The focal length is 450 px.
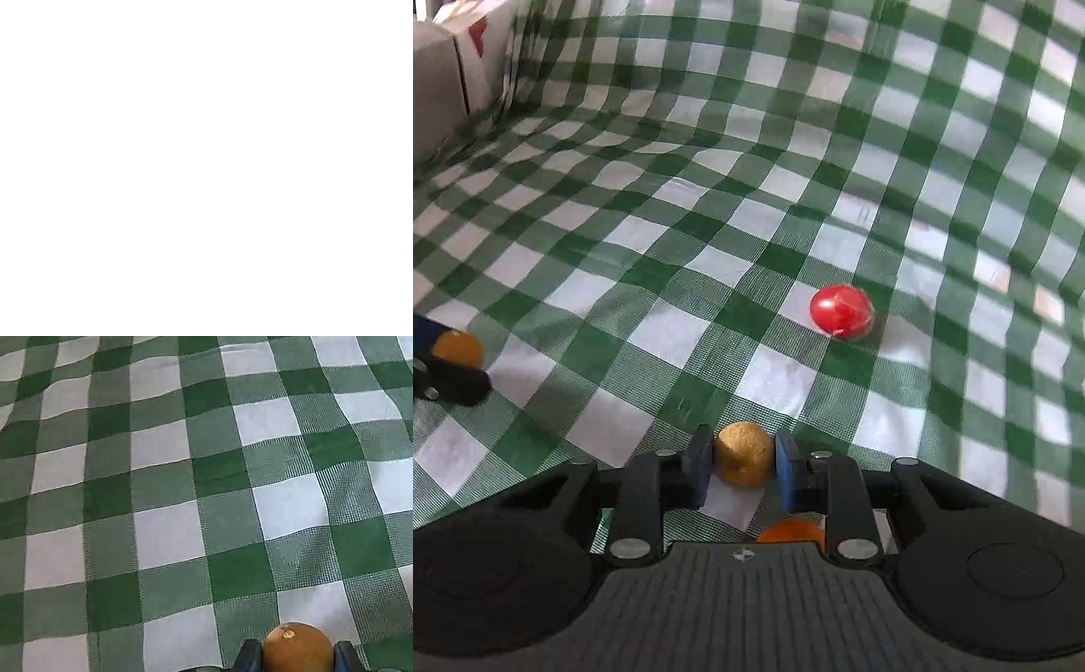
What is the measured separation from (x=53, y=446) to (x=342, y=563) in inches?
7.02

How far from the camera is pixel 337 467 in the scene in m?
0.223

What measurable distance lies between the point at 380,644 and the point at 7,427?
0.256 metres

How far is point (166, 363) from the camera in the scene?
0.939ft

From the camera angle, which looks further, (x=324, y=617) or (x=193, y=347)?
(x=193, y=347)

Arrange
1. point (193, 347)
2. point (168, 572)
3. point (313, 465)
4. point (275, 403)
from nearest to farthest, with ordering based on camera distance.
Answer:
point (168, 572) < point (313, 465) < point (275, 403) < point (193, 347)

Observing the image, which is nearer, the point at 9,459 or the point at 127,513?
the point at 127,513

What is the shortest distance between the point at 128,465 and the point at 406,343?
20.2 cm

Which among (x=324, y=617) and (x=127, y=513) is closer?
(x=324, y=617)

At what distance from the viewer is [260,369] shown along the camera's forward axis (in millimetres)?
271

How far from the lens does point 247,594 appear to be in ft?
0.632

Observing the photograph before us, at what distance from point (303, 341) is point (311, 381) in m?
0.041

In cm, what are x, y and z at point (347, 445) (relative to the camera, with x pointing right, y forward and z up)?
(7.4, 23.0, 3.2)

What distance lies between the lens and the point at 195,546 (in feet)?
0.689

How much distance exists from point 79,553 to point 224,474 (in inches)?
3.29

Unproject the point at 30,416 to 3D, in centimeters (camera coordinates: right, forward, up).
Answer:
(-11.8, 27.8, 5.9)

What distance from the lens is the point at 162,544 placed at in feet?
0.696

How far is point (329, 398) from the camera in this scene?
0.251m

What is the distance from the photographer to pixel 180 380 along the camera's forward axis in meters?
0.275

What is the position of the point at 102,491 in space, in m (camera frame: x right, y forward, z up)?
(-0.056, 0.235, 0.007)

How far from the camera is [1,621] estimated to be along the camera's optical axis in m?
0.199

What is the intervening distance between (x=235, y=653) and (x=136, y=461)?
0.386 ft

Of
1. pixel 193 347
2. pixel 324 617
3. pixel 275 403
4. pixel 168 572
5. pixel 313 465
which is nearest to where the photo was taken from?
pixel 324 617
